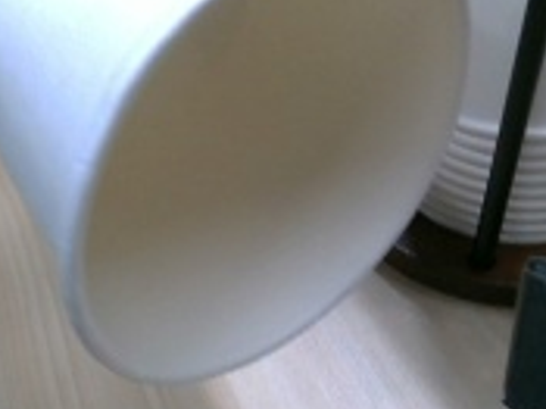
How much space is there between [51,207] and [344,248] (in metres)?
0.057

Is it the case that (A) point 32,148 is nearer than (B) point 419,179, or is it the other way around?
(A) point 32,148

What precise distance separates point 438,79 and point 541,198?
11.6cm

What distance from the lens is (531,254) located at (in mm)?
218

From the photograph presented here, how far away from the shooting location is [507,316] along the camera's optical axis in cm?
21.6

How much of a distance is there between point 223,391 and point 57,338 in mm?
62

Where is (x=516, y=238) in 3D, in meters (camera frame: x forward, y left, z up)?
(0.218, -0.073, -0.011)

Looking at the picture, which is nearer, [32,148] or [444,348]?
[32,148]

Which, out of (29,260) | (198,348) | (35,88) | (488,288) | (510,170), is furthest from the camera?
(29,260)

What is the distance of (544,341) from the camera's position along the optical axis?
9.1 centimetres

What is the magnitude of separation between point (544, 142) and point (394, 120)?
98 millimetres

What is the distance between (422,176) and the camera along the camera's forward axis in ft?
0.383

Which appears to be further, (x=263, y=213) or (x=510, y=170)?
(x=510, y=170)

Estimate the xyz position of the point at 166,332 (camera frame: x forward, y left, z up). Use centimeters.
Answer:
(10.2, 1.6, -2.0)

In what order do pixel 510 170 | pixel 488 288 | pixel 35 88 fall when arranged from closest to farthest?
pixel 35 88
pixel 510 170
pixel 488 288

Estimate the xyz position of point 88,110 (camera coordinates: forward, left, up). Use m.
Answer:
(0.072, 0.020, 0.010)

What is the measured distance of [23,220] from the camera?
266 mm

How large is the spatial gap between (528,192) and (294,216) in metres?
0.111

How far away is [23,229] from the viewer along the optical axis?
26.2 centimetres

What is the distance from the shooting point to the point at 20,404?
0.203 meters

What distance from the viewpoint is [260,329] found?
11.4 cm

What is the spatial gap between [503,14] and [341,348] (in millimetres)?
103

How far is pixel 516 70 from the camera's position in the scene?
0.566 feet
